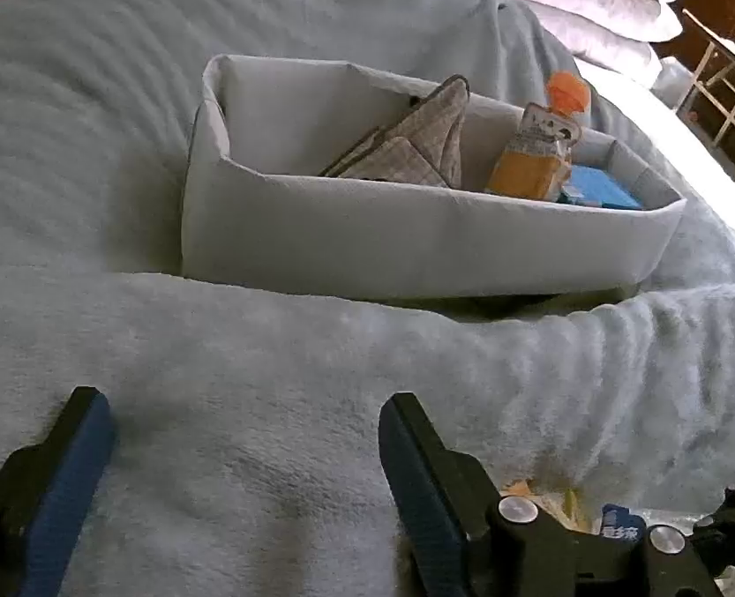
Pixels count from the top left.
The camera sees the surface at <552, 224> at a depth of 27 centimetres.
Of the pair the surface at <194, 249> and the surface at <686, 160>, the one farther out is the surface at <686, 160>.
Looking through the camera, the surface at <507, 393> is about 18 centimetres away.
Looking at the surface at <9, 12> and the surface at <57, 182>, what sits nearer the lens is the surface at <57, 182>.
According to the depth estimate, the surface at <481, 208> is 25 centimetres from the camera.
